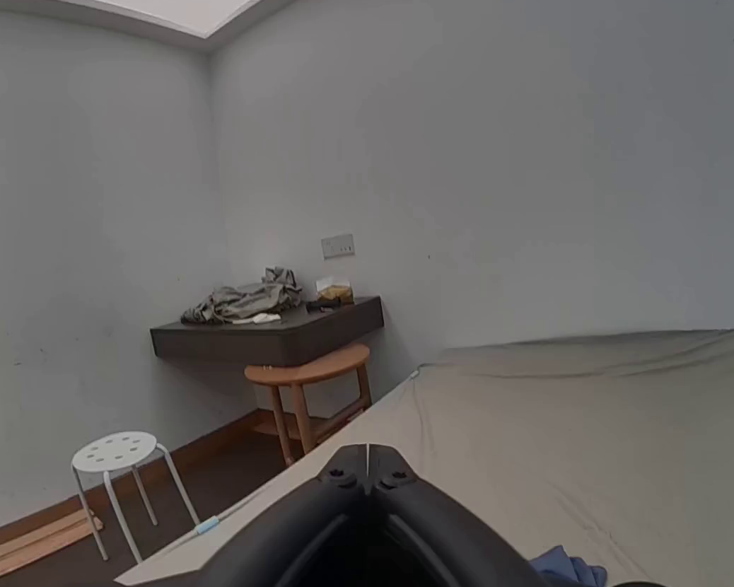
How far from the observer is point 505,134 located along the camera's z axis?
137.7 centimetres

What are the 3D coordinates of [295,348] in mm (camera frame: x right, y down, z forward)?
(-236, 182, 1306)

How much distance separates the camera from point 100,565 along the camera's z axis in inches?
39.80

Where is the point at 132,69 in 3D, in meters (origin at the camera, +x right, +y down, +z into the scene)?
(-1.247, -1.170, 1.673)

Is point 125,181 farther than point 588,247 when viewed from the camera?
Yes

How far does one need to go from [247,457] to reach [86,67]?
213.5 cm

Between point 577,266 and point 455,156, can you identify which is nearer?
point 577,266

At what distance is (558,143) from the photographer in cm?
128.5

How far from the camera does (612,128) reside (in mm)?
1171

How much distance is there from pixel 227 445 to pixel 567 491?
1927 mm

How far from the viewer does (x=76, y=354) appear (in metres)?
1.433

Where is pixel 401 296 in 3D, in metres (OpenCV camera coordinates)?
(0.147, 0.014, 1.723)

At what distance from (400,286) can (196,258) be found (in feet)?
3.650

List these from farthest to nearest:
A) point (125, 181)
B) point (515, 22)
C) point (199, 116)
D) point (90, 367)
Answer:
point (199, 116)
point (125, 181)
point (90, 367)
point (515, 22)

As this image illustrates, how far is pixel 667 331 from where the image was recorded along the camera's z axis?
1.183 meters

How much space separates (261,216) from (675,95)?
1966 mm

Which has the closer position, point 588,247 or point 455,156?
point 588,247

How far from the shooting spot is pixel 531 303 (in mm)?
1441

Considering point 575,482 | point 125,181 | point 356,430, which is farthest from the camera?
point 125,181

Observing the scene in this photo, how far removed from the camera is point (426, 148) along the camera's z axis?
155.1 cm

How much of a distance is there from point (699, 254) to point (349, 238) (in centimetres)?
143.9

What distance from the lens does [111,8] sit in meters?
1.416

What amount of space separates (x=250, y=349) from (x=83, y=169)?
1.165m
